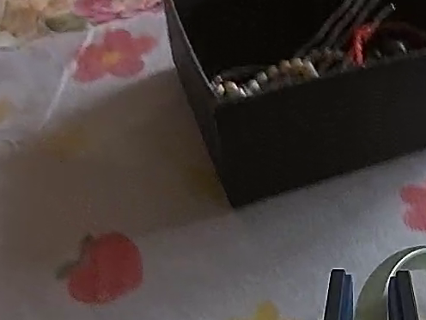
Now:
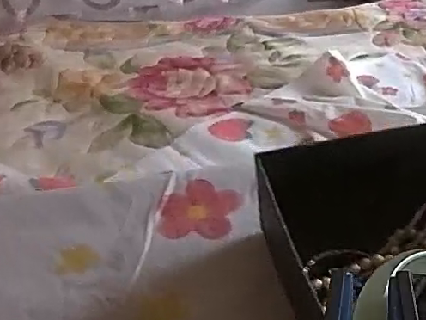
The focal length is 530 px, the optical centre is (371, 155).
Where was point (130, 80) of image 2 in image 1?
[75, 1]
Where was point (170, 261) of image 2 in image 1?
[82, 100]
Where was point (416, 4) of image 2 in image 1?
out of view
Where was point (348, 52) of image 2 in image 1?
out of view
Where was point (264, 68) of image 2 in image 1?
out of view
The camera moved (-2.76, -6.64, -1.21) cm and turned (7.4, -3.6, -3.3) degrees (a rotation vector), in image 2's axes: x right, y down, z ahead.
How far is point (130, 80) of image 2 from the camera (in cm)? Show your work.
Match in image 1: (75, 1)
Lens distortion: too large to triangulate
Depth ≈ 101.9 cm
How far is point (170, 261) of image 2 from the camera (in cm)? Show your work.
Match in image 1: (82, 100)
Lens distortion: too large to triangulate
Depth ≈ 29.1 cm
